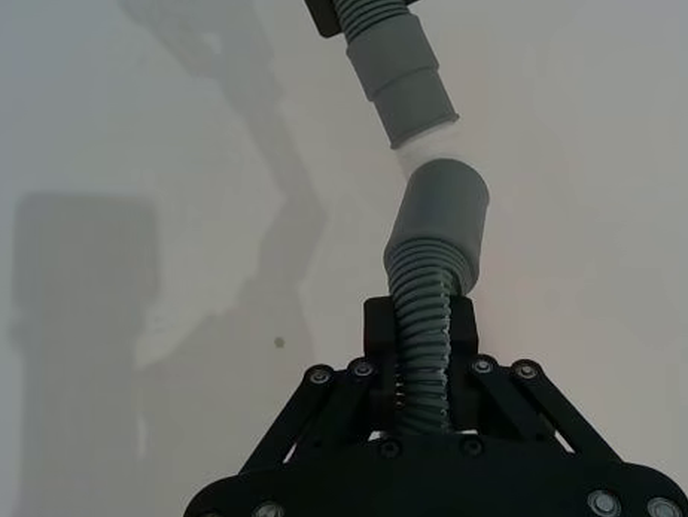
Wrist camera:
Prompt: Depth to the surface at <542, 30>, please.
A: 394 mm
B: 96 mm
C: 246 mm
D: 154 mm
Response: A: 394 mm

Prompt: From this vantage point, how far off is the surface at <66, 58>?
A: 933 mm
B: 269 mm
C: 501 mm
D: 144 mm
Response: B: 269 mm

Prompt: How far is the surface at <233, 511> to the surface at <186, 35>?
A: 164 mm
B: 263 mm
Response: B: 263 mm

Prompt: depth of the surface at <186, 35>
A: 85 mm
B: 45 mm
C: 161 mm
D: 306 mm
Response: D: 306 mm

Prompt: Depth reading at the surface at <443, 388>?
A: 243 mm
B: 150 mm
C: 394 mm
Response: B: 150 mm

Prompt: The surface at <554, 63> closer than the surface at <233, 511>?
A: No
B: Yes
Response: A: No

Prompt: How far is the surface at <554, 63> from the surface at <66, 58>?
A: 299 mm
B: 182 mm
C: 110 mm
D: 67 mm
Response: A: 299 mm

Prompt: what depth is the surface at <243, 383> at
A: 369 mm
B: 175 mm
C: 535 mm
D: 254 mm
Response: D: 254 mm

